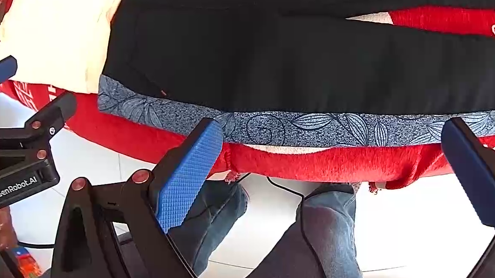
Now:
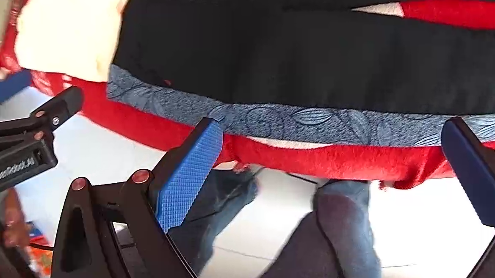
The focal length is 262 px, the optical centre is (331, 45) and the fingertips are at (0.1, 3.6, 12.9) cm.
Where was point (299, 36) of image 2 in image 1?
[297, 44]
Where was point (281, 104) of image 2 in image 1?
[281, 111]
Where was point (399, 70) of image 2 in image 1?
[393, 75]
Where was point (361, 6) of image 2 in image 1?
[354, 16]
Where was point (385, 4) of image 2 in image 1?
[376, 14]
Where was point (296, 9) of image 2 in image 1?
[292, 18]
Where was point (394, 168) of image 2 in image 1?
[390, 168]
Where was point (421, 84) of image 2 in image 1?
[414, 87]
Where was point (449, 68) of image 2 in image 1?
[438, 71]
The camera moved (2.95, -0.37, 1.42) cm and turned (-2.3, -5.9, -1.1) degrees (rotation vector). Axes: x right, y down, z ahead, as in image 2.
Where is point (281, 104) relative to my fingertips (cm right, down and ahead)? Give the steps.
Same point in image 1: (281, 111)
Lens distortion: small
Without the rotation = (281, 111) rotated by (2.3, 5.9, 1.1) degrees = (308, 98)
Shift in x = 308 - 281 = 27 px
Pixels from centre = 308 - 331 = -23 px
Depth = (focal length × move right - pixels from centre × move ahead) / shift = (262 × 2.95 - (-23) × 1.42) / 27 = (772.9 - (-32.66)) / 27 = 805.56 / 27 = 29.8 cm
Right of the camera ≈ -5.9 cm
Down from the camera ≈ 7.0 cm
From the fingertips = (right, down, depth) - fingertips = (-5.9, 7.0, 29.8) - (0.1, 3.6, 12.9) = (-6.0, 3.4, 16.9) cm
Between the fingers? no
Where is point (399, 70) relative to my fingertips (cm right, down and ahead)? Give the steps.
Same point in image 1: (393, 75)
Lens distortion: small
Without the rotation = (393, 75) rotated by (2.3, 5.9, 1.1) degrees = (421, 67)
Shift in x = 421 - 399 = 22 px
Pixels from centre = 421 - 331 = 90 px
Depth = (focal length × move right - pixels from centre × move ahead) / shift = (262 × 2.95 - 90 × 1.42) / 22 = (772.9 - 127.8) / 22 = 645.1 / 22 = 29.3 cm
Right of the camera ≈ 7.8 cm
Down from the camera ≈ 2.9 cm
From the fingertips = (right, down, depth) - fingertips = (7.8, 2.9, 29.3) - (0.1, 3.6, 12.9) = (7.7, -0.7, 16.4) cm
Between the fingers? no
